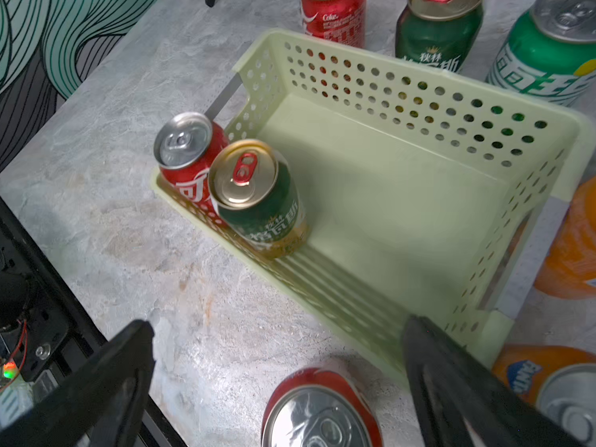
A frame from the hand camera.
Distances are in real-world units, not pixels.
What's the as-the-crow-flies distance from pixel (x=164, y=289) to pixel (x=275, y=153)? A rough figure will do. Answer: 8 inches
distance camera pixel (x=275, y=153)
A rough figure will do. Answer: 8 inches
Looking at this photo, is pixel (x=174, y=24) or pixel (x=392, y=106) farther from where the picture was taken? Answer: pixel (x=174, y=24)
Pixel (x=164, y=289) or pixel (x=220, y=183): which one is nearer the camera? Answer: pixel (x=220, y=183)
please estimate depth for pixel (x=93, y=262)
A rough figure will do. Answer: 13 inches
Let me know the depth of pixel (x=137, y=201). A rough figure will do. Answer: 14 inches
